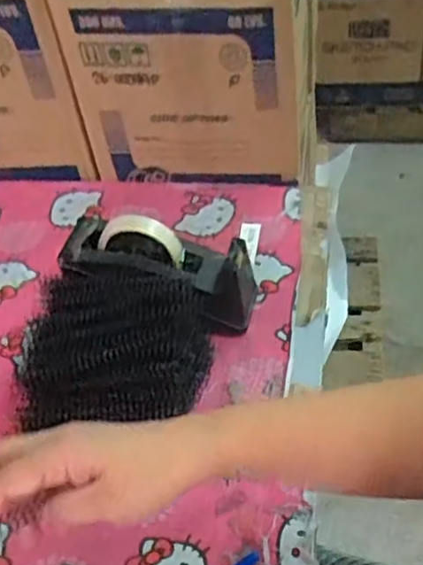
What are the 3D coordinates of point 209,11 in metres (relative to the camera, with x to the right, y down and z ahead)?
(0.004, -0.287, 0.810)

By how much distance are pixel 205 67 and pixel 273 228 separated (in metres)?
0.199

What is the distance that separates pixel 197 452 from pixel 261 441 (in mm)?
41

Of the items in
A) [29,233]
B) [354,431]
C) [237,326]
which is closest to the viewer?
[354,431]

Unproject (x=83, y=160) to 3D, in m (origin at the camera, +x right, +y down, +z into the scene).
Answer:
(-0.166, -0.155, 0.988)

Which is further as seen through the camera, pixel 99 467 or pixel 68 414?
pixel 68 414

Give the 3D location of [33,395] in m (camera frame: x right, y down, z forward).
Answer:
(-0.171, 0.113, 0.672)

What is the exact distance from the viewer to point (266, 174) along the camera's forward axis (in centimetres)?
95.6

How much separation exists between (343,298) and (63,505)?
0.986m

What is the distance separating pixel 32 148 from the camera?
0.984 meters

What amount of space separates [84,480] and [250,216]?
0.582 meters

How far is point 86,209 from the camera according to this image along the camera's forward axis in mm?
958

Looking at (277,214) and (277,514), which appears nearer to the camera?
(277,514)

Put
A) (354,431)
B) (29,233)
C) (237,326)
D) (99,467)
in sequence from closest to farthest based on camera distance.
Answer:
(99,467) → (354,431) → (237,326) → (29,233)

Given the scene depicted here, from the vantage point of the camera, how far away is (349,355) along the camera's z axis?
1.483 meters

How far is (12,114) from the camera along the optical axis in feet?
3.129

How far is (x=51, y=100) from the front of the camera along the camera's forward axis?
3.052 feet

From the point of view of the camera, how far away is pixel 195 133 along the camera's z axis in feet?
3.014

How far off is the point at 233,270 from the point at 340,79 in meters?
1.528

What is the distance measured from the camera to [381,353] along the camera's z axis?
1.525m

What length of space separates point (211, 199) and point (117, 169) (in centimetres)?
13.6

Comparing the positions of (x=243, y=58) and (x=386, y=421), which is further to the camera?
(x=243, y=58)

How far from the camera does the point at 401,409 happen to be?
43.3 centimetres
